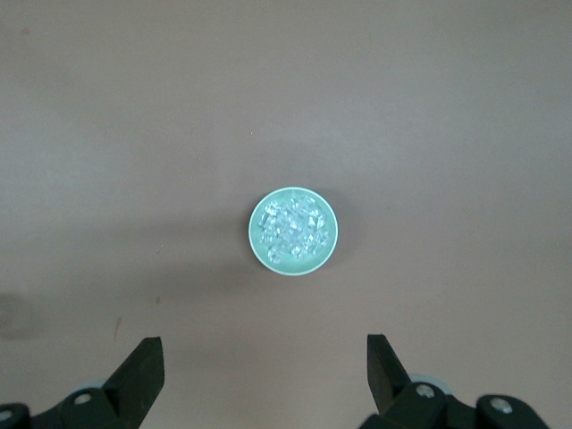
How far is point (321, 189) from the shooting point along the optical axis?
56.7 centimetres

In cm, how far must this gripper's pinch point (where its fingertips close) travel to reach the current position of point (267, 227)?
38.4

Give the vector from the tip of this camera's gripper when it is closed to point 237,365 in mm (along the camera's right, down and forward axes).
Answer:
(-78, 201, 439)

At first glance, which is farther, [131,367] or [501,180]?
[501,180]

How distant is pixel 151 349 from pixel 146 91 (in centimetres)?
51.3

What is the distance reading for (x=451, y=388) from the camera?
608 mm

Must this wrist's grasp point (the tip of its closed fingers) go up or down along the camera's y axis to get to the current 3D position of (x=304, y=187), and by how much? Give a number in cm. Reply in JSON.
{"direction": "up", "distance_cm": 10.7}

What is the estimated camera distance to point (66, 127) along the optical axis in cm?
55.6

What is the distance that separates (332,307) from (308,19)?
1.533ft

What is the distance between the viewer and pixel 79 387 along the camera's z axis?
60.9cm

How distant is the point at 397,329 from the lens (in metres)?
0.594

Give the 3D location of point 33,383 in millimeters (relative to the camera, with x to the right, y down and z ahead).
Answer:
(-451, 298, 608)

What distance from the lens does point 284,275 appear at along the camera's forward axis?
58.3 centimetres

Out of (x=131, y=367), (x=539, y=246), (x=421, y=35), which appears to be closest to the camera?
(x=131, y=367)

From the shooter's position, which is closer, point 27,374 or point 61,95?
point 61,95

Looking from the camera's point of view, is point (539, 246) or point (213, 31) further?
point (539, 246)

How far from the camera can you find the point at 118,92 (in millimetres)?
549

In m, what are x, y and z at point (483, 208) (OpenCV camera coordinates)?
(0.323, -0.012, 0.569)

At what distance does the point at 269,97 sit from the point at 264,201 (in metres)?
0.168

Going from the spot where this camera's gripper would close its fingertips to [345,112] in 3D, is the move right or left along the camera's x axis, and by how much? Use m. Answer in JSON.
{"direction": "right", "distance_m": 0.102}

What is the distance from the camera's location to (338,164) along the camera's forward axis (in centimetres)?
56.2

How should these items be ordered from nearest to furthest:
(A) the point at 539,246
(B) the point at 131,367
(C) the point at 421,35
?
1. (B) the point at 131,367
2. (C) the point at 421,35
3. (A) the point at 539,246

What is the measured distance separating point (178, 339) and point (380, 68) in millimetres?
562

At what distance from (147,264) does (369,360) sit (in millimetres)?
507

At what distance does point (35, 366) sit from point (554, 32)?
1.025m

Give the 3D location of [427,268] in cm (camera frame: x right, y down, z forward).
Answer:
(23.5, 8.9, 58.1)

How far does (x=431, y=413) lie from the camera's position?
9.4 cm
